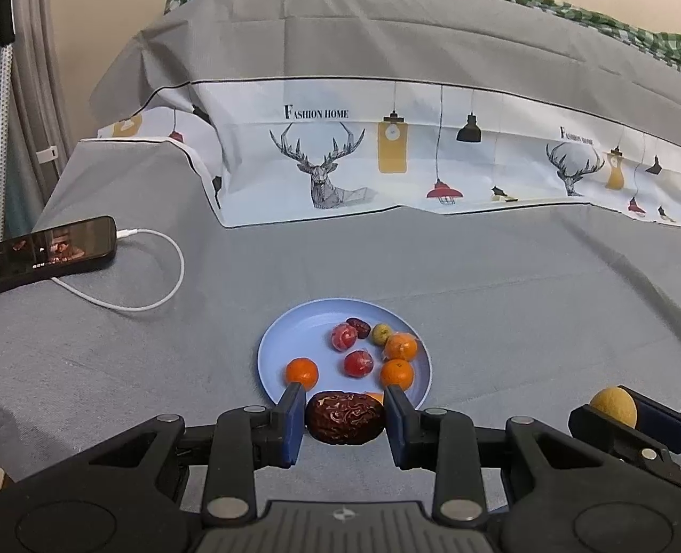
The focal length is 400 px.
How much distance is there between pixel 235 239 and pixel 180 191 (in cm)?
14.3

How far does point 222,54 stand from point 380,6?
31.5 cm

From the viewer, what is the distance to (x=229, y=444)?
0.266 feet

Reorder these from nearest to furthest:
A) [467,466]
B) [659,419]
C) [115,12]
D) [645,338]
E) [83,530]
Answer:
1. [83,530]
2. [467,466]
3. [659,419]
4. [645,338]
5. [115,12]

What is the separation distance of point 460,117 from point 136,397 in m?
0.76

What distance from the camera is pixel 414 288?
578 millimetres

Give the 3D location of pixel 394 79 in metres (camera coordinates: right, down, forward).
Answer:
(0.103, -0.389, 0.709)

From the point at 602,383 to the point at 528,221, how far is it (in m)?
0.39

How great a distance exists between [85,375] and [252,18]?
67.7cm

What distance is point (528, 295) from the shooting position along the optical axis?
0.58m

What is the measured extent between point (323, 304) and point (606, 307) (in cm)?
47.8

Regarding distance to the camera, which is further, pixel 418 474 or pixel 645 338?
pixel 645 338

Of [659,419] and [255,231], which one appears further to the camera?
[255,231]

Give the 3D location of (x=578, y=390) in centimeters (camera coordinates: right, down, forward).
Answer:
(31.6, 14.8, 44.3)

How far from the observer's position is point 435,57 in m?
0.69

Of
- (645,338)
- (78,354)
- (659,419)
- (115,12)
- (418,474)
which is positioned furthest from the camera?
(115,12)

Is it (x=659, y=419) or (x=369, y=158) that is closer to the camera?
(x=659, y=419)

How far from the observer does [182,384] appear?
343mm

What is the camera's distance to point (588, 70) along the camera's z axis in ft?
2.32

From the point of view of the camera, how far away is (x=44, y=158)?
660 mm

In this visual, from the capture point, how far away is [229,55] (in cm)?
64.4

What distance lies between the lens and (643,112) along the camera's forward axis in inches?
29.68

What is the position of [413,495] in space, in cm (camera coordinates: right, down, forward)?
(7.1, 21.5, 34.3)
